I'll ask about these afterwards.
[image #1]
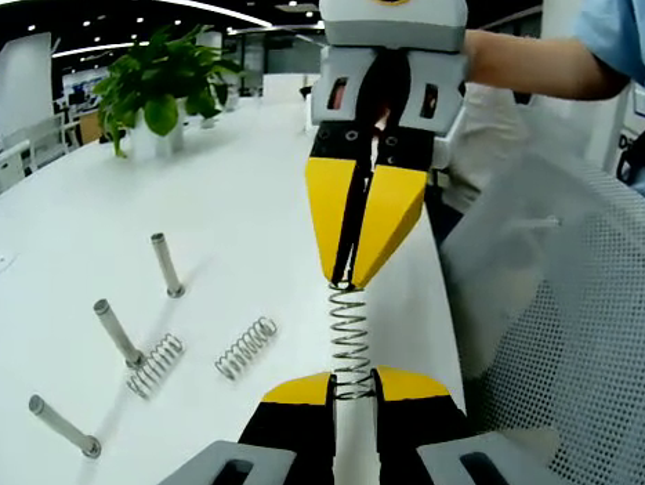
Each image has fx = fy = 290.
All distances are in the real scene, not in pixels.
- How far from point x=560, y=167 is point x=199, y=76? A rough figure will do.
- about 635 mm
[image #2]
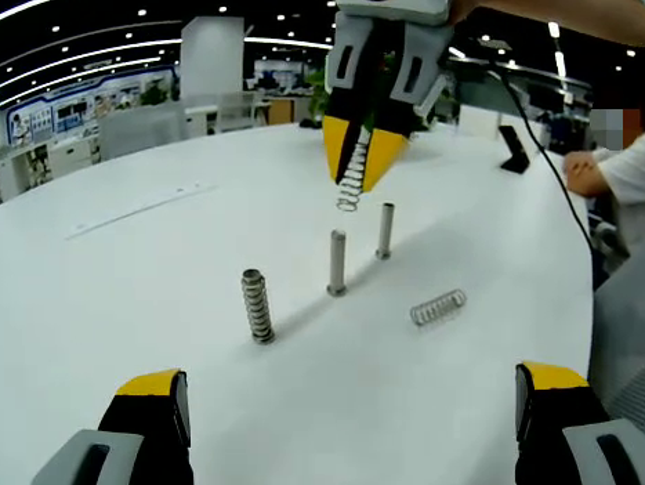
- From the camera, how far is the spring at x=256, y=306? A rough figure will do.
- about 188 mm
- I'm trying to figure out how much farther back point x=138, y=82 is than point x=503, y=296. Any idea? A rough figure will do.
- about 4011 mm
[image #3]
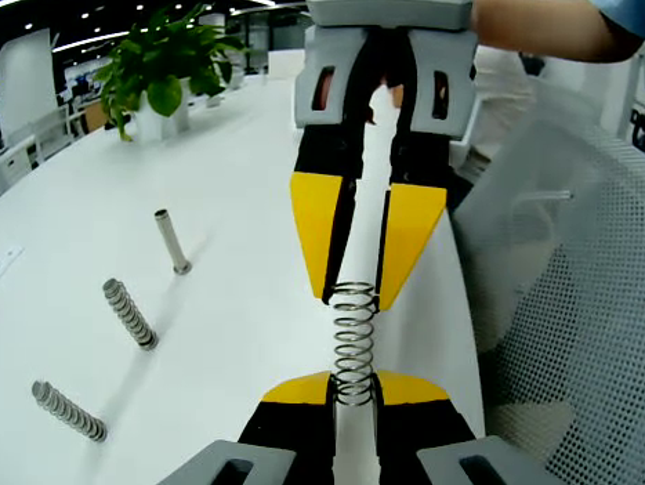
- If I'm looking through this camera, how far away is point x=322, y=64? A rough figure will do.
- about 120 mm
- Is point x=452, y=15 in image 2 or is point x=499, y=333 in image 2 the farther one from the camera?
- point x=499, y=333 in image 2
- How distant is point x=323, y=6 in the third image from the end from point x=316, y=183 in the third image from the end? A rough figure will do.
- about 103 mm
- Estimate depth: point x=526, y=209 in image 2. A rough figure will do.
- about 449 mm
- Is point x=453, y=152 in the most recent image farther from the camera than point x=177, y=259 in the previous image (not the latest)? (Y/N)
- N
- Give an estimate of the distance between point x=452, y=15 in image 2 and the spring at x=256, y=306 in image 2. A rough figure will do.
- about 249 mm
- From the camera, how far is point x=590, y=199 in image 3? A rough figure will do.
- about 150 mm
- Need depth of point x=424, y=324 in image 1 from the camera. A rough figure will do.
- about 218 mm
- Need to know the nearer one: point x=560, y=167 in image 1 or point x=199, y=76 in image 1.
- point x=560, y=167 in image 1
